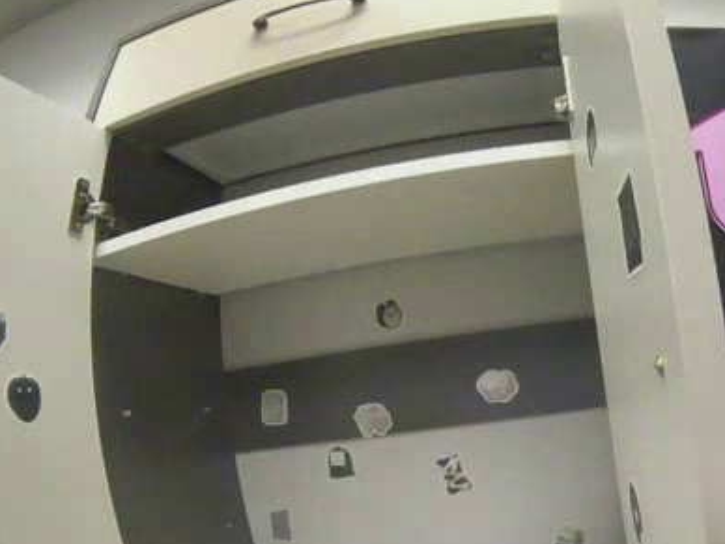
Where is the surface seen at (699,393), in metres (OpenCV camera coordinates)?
(0.097, 0.039, 0.149)

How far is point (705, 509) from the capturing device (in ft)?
0.457

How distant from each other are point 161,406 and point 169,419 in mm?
23

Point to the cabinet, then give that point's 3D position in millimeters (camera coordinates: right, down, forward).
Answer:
(383, 281), at (30, 15, 837)

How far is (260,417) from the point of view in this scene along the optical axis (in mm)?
833

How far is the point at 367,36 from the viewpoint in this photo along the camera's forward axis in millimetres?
535

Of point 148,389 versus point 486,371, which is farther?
point 486,371

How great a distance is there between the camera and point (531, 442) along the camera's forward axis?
71.6 centimetres

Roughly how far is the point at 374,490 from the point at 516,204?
1.544 feet

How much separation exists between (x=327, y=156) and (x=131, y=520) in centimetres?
54.4

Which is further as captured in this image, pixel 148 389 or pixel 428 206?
pixel 148 389

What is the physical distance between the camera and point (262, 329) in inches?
34.02

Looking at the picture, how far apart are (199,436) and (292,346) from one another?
19.5cm

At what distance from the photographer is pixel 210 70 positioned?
1.908 feet

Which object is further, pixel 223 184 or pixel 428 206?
pixel 223 184

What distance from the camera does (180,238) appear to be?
56.3 centimetres

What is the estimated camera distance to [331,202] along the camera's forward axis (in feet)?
1.706

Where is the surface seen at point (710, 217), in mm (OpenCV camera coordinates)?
(565, -126, 880)
